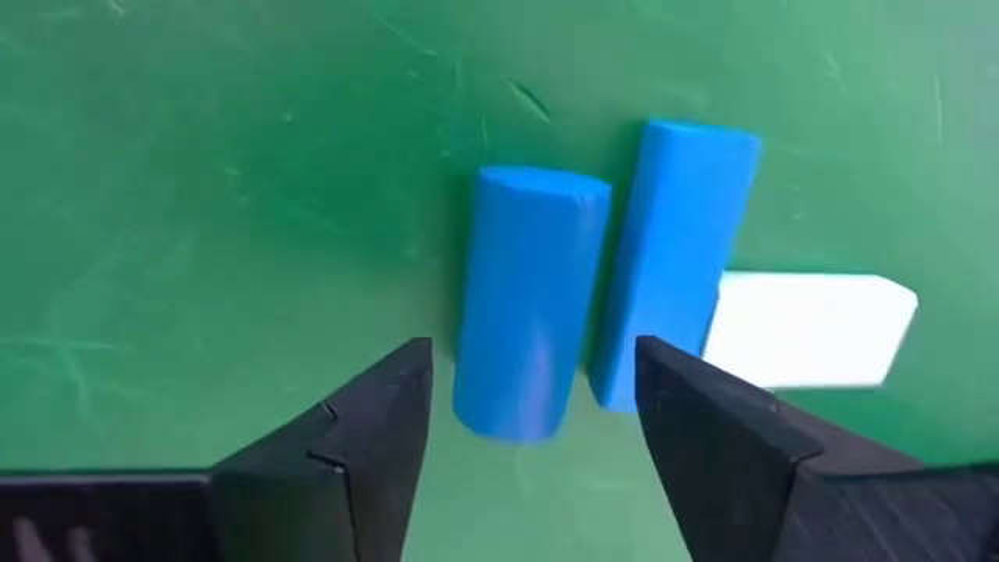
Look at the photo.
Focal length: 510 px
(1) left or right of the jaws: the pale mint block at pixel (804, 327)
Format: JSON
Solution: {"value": "right"}
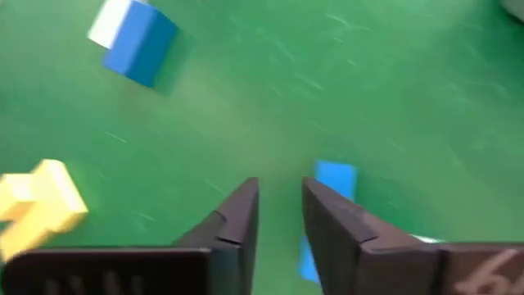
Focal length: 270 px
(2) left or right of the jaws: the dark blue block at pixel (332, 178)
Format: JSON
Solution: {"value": "right"}
